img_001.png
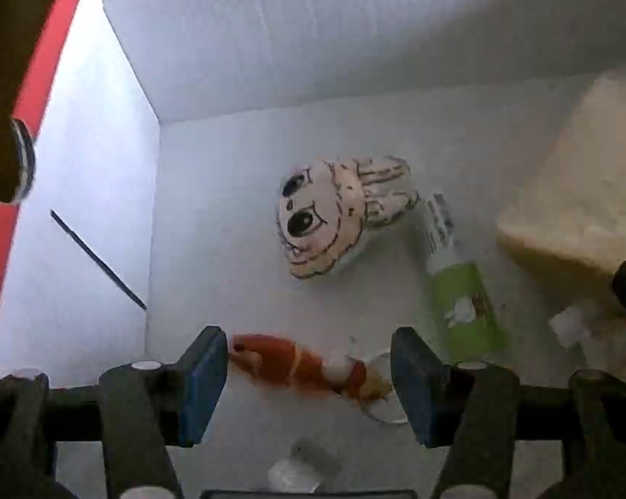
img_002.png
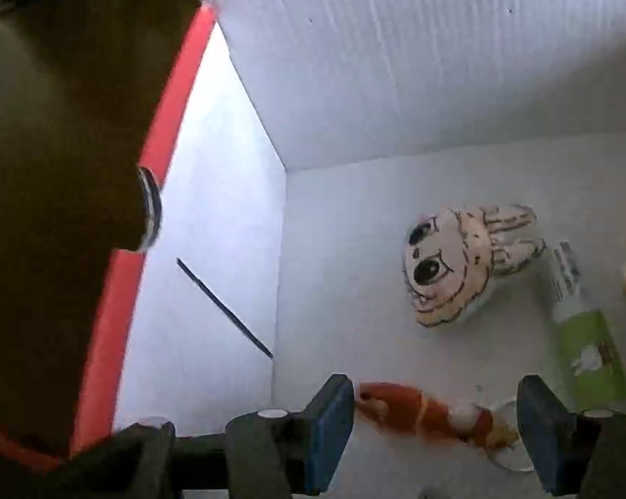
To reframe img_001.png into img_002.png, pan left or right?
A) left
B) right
A) left
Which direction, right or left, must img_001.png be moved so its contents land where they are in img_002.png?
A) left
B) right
B) right
